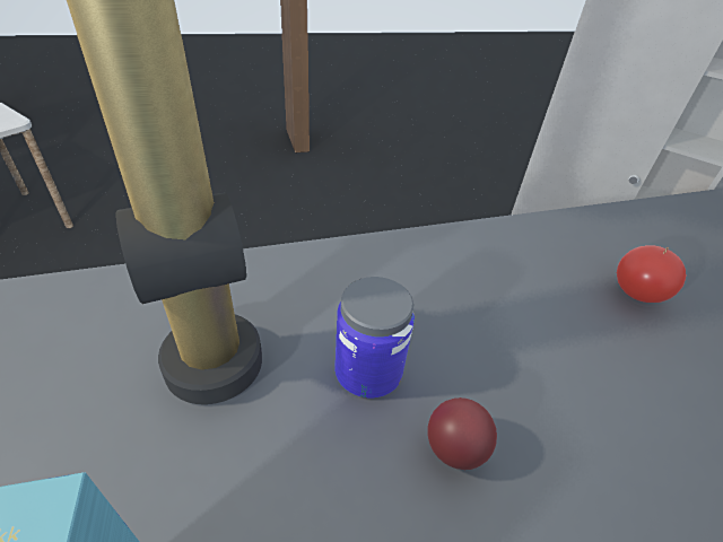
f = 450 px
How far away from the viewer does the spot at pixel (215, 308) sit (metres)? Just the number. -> 0.426
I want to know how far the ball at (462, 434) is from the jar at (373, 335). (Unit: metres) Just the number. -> 0.121
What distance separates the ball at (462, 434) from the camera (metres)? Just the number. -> 0.409
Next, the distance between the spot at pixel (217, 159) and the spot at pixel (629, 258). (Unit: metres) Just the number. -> 2.191
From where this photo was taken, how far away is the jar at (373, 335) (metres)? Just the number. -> 0.429
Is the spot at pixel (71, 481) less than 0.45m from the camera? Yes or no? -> Yes
